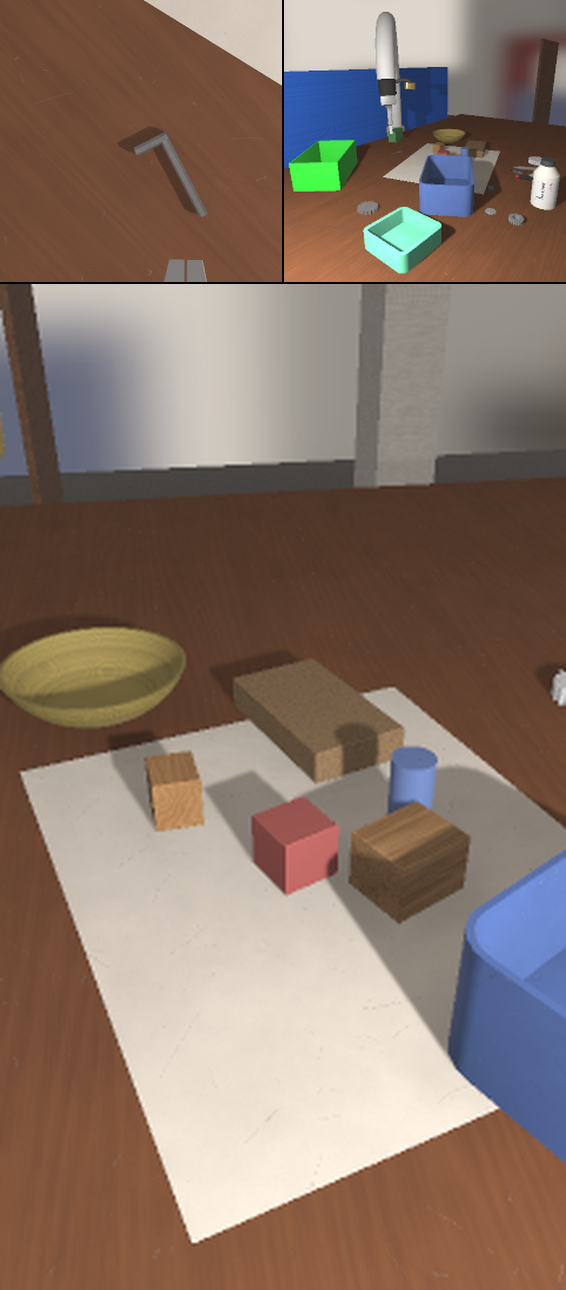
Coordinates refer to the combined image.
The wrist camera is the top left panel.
Projected onto the approach axis, the distance from the fingertips to the hex key comes to 77 mm.
To face the hex key head-on, the arm should shift in its camera frame up.
The TCP must translate sideways to align with the hex key, by 5 mm to the left.
